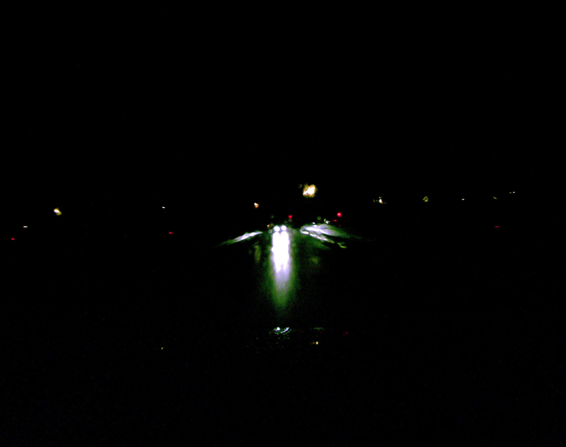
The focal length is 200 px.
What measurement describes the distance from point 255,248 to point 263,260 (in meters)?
5.11

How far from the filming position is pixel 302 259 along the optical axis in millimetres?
9114

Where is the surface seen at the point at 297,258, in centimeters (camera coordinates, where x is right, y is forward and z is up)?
(62, 936, -156)

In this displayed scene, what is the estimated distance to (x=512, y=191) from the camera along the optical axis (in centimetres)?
2453

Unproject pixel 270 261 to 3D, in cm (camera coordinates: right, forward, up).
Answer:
(-59, 893, -160)

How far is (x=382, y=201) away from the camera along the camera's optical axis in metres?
61.2

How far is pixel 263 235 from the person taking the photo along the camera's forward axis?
29704 mm

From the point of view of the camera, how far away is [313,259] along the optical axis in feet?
29.3

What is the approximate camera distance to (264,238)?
2342 centimetres

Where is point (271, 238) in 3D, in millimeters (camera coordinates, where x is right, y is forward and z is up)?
(-1444, 22943, -1488)

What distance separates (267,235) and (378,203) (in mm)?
44511

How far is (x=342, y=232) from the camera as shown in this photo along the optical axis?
1230cm

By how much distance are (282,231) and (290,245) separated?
23.1 metres

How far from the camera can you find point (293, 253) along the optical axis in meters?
11.0

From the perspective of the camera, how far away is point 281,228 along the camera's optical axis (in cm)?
3812
